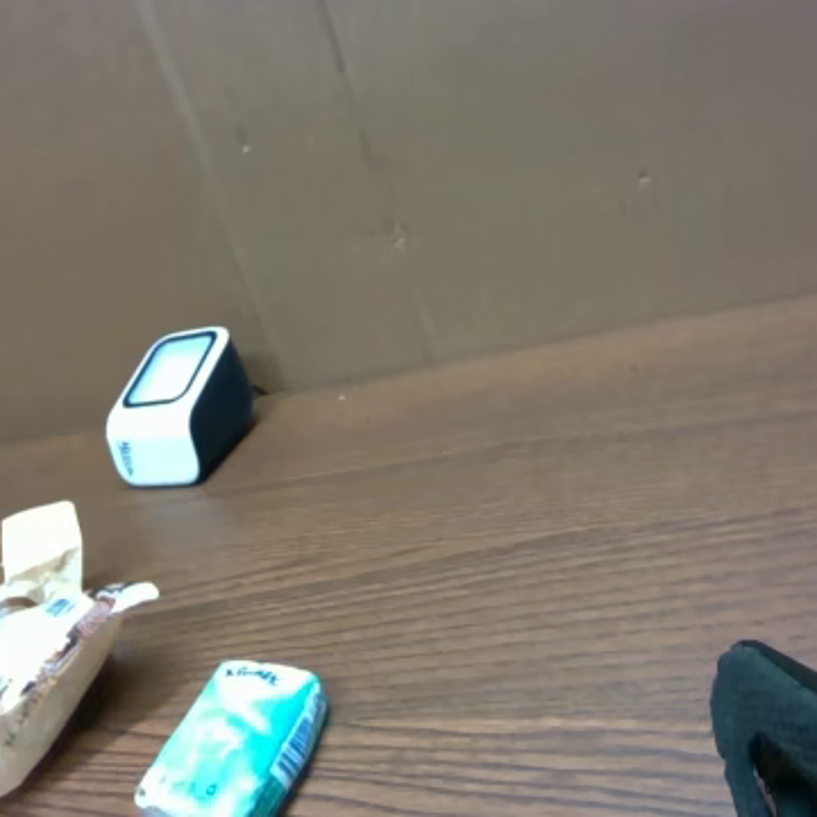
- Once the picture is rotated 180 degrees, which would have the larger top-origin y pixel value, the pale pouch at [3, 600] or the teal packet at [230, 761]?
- The pale pouch
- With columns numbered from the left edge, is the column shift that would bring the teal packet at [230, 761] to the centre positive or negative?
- Positive
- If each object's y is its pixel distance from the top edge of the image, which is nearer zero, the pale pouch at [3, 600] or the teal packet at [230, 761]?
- The pale pouch
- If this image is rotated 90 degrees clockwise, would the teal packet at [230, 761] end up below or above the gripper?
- Above
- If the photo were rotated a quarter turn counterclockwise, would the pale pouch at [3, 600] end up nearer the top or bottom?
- Bottom
